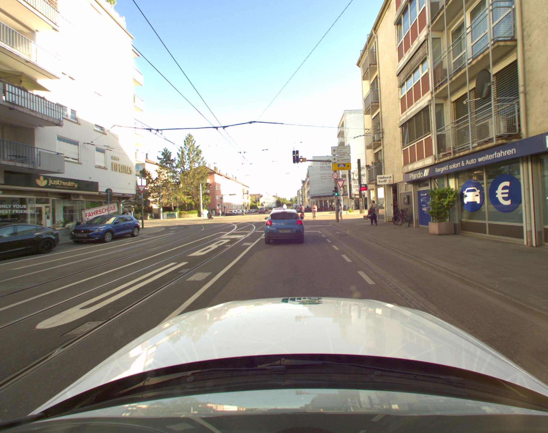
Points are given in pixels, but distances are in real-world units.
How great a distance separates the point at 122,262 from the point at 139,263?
2.44 ft

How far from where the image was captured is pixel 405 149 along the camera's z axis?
12.0 m

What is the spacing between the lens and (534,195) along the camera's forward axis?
5.99 metres

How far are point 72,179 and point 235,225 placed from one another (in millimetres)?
11598

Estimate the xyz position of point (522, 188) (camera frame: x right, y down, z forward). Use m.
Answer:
(6.99, -0.76, 6.25)

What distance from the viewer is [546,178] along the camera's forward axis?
19.1 feet

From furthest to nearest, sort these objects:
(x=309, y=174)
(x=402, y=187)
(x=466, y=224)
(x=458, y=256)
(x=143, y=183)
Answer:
(x=309, y=174)
(x=143, y=183)
(x=402, y=187)
(x=466, y=224)
(x=458, y=256)

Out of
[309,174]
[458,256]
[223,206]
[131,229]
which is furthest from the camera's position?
[223,206]

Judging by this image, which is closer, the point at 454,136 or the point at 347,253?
the point at 347,253

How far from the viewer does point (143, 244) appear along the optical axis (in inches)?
498

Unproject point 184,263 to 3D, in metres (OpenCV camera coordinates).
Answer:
(-2.52, 1.30, 7.45)

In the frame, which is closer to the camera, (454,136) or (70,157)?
(454,136)

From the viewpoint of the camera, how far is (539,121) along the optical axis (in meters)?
5.66

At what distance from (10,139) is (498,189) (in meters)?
23.9

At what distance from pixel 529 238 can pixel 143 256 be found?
1184cm

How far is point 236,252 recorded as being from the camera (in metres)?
8.96

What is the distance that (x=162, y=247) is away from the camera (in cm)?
1080

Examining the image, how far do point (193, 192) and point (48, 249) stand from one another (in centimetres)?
5075

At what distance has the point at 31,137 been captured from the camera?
51.7 feet

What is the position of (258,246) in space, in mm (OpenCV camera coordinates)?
(-553, 1167, 10076)

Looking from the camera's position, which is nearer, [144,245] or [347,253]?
[347,253]

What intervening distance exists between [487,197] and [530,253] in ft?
9.64

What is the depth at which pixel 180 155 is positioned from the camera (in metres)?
59.7
